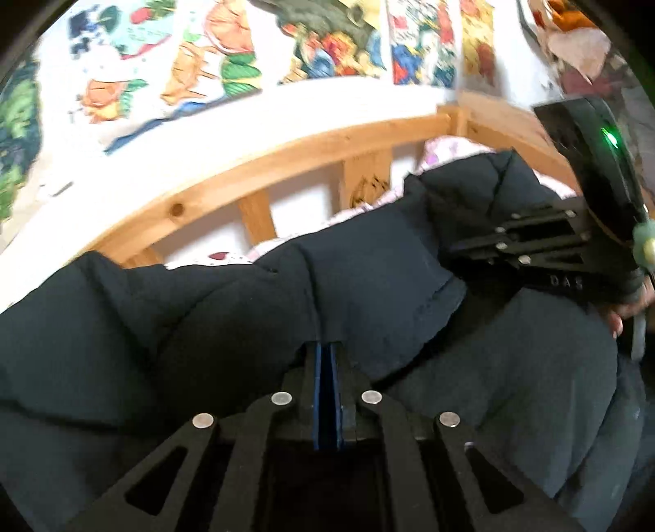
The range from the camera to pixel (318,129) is 39.1cm.
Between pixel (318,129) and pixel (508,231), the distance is 37.0cm.
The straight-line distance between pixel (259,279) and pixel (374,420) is 8.1cm.
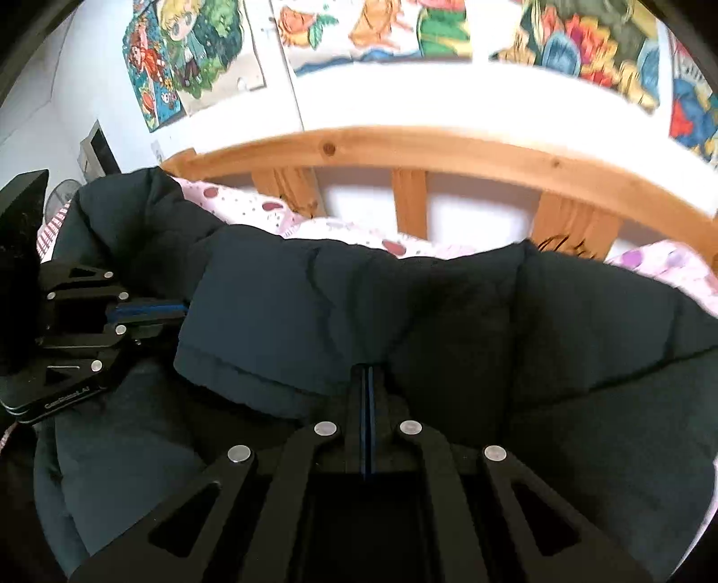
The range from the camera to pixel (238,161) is 40.8cm.
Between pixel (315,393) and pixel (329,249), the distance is 6.6cm.
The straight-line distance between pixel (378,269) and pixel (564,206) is 27.9cm.
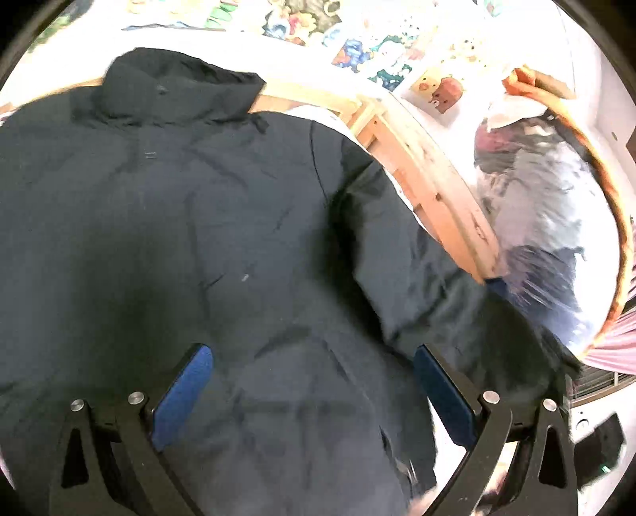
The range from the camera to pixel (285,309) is 22.5cm.
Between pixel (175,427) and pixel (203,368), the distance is 3.3cm.
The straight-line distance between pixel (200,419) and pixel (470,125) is 131.6cm.
